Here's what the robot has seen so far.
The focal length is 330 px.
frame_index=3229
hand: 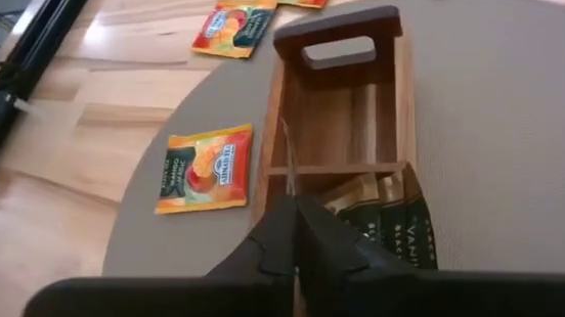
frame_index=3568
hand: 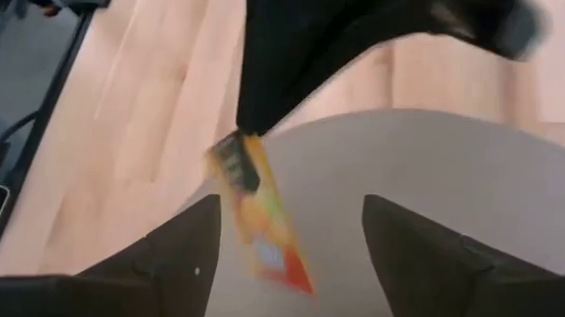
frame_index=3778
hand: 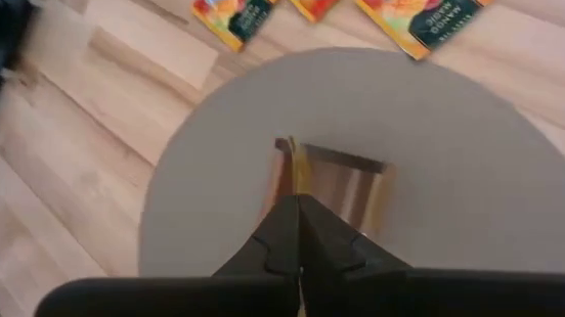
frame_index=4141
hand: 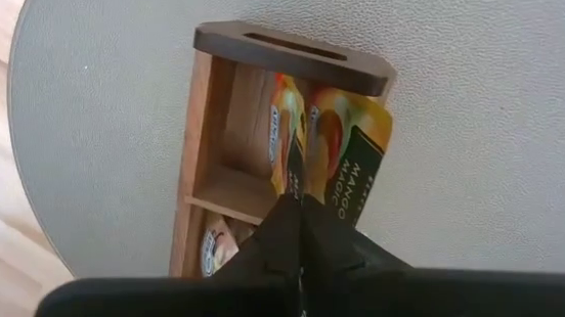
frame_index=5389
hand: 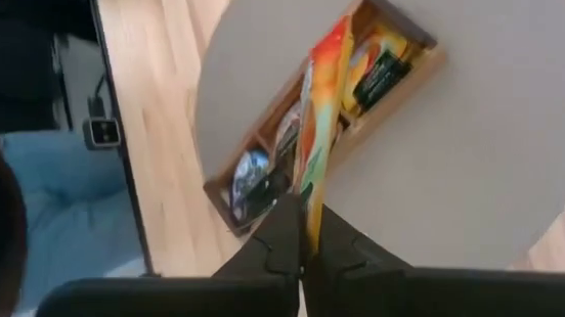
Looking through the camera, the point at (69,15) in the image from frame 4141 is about 18.6 cm away.
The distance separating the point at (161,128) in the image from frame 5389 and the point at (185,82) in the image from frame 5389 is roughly 8.2 cm.
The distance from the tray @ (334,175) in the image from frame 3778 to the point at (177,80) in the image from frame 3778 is 18.7 cm.
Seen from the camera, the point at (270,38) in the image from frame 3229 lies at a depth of 28.7 cm.
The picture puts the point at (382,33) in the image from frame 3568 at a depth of 11.3 cm.
